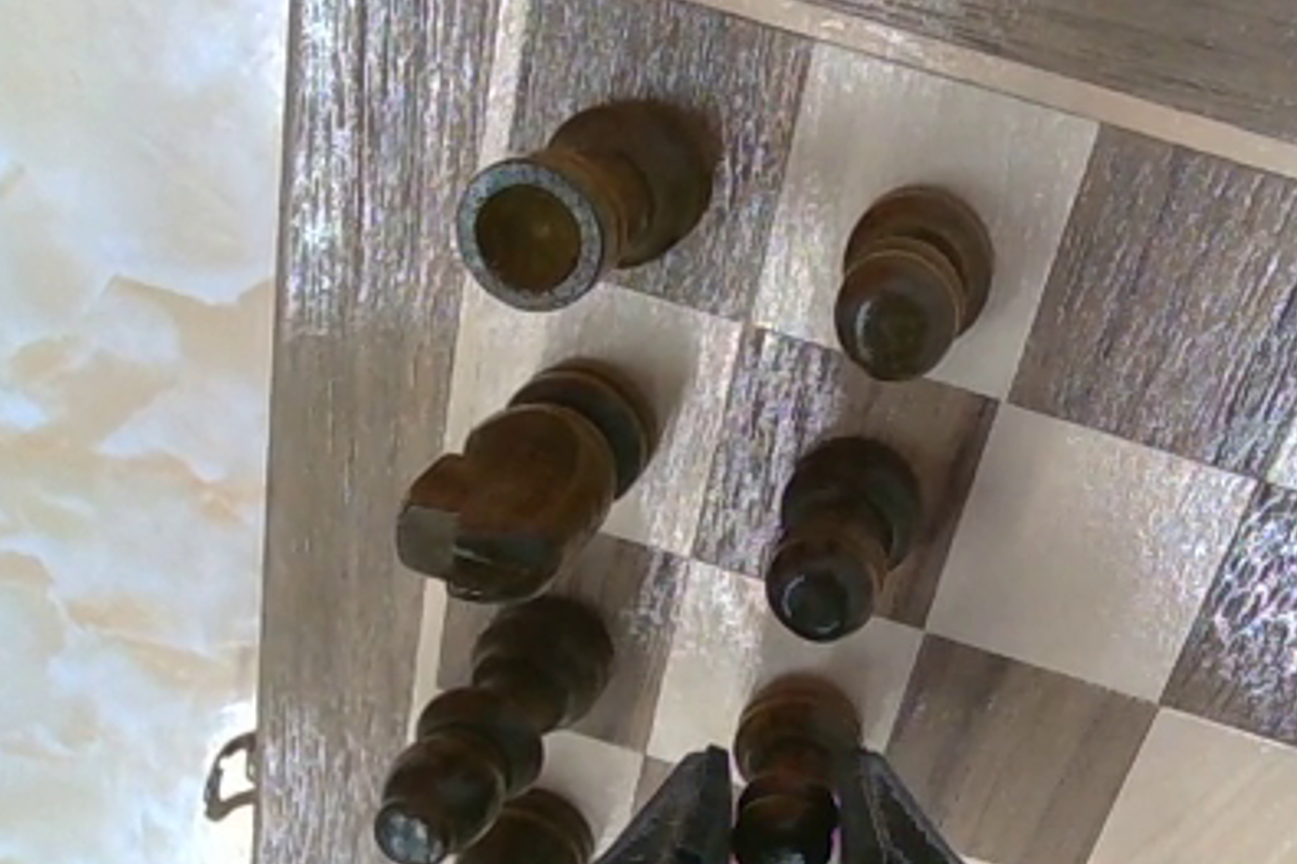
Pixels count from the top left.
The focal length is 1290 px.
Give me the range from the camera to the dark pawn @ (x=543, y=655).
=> 16 centimetres.
